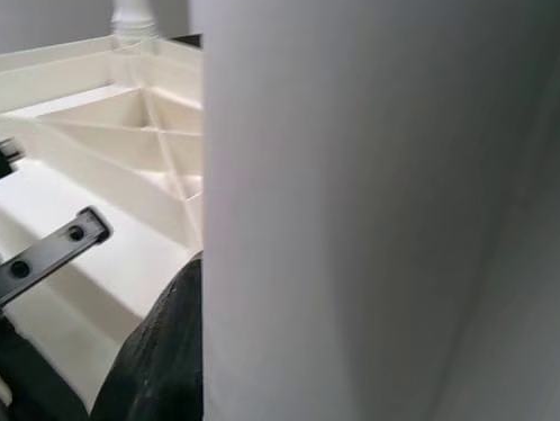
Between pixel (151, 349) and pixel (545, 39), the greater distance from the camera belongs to pixel (151, 349).
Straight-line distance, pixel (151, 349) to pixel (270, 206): 29 mm.
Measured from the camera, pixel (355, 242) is 48 mm away.
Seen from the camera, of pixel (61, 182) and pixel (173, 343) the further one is pixel (61, 182).
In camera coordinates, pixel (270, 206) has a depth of 50 mm.
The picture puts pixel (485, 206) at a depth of 45 mm.
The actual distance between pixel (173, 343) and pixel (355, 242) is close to 31 mm.
